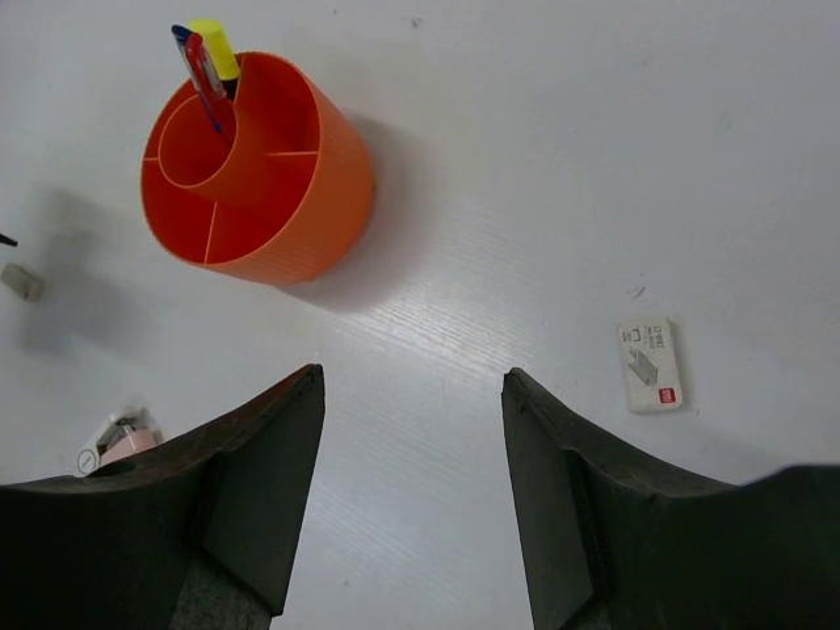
* **the white eraser block at 649,357 from gripper fingertips:** 21 cm
* **side shift to align with the orange organizer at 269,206:** left by 11 cm
* **jaw tip to the red pen distance:** 24 cm
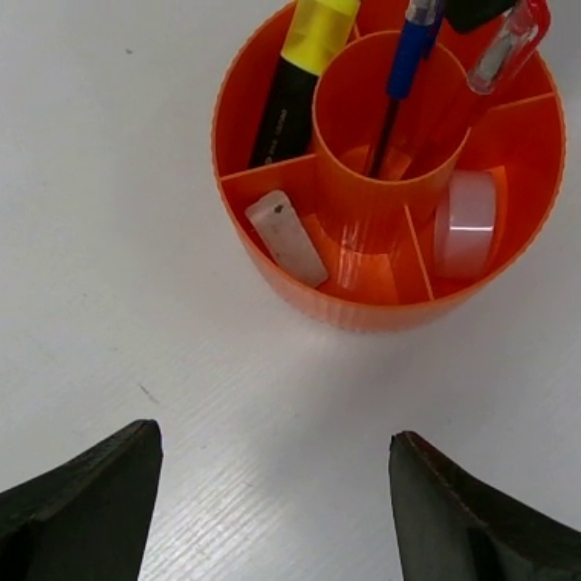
* **the blue pen at 402,80 from gripper fingertips:** 16 cm
* **side shift to align with the orange organizer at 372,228:** right by 4 cm
* **jaw tip to the white eraser at 272,217 distance:** 15 cm
